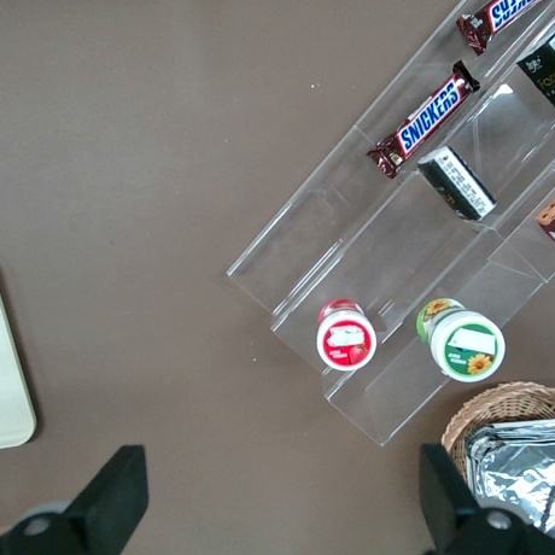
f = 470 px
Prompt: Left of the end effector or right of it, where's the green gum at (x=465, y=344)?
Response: Right

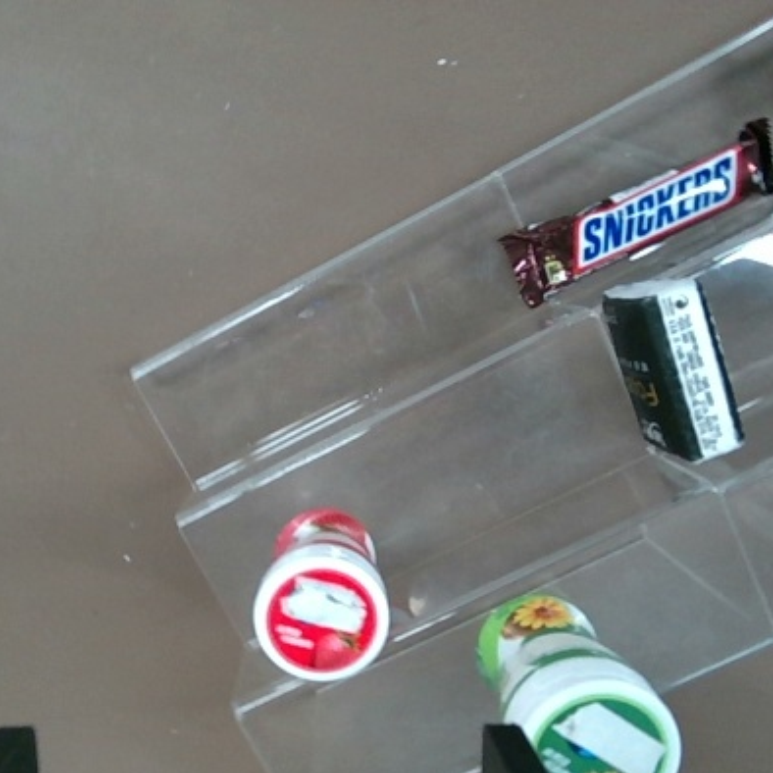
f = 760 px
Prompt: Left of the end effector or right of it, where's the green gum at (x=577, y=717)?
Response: Right

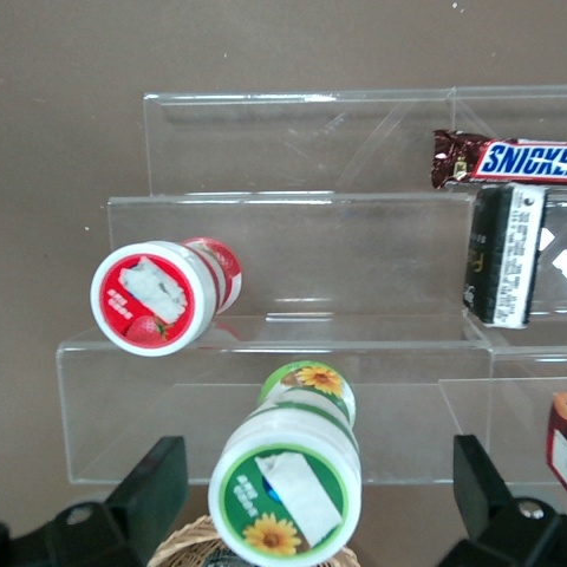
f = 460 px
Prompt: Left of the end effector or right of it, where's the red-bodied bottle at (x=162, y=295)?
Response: Left

